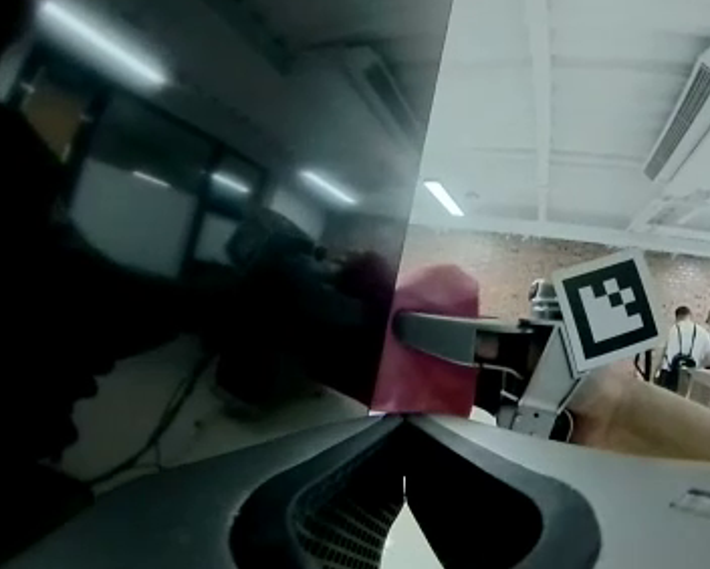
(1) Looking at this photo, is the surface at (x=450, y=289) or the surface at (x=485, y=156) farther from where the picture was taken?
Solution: surface at (x=485, y=156)
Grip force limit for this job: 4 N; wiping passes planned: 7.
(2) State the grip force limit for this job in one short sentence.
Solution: The grip force limit is 4 N.
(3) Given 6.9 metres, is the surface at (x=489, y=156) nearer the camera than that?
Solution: Yep
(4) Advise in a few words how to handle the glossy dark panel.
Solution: Gently, without scratching its surface.
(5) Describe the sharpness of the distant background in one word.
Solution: Blurry
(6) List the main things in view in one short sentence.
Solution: A glossy dark panel, a pink cloth-like item, gripper fingers, a black-and-white square marker, and a person in the background are in view.
